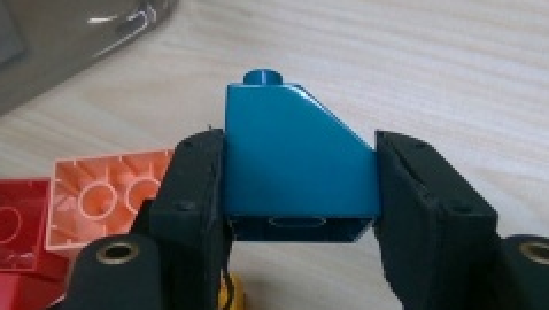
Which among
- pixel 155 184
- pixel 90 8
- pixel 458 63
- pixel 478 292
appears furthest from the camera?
pixel 90 8

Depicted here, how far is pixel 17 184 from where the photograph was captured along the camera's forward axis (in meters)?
0.169

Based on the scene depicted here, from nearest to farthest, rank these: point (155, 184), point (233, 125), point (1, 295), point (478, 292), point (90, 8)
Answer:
1. point (478, 292)
2. point (233, 125)
3. point (1, 295)
4. point (155, 184)
5. point (90, 8)

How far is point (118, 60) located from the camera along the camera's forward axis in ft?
0.689

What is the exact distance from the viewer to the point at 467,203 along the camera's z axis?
3.02 inches

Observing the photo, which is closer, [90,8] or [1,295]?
[1,295]

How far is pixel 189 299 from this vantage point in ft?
0.250

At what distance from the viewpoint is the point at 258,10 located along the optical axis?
8.45 inches

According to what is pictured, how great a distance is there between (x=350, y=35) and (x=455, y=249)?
14.7 cm

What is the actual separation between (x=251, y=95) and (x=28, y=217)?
100mm

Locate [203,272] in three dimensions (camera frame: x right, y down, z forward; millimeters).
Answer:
(-11, 18, 75)

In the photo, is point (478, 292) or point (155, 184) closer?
point (478, 292)

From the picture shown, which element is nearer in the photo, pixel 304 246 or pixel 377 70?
pixel 304 246

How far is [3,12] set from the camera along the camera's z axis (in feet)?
0.733

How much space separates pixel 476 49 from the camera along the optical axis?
0.656ft

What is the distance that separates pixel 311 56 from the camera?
0.670ft

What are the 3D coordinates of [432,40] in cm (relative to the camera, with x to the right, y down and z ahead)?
(6.4, -4.7, 20.3)

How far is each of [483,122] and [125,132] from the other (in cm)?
13.8

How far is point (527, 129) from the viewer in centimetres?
18.6

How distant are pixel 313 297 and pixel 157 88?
0.337ft

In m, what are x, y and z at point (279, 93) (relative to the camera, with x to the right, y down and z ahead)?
(0.001, -0.015, 0.118)

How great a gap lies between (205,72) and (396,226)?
5.26 inches

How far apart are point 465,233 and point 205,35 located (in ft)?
0.531
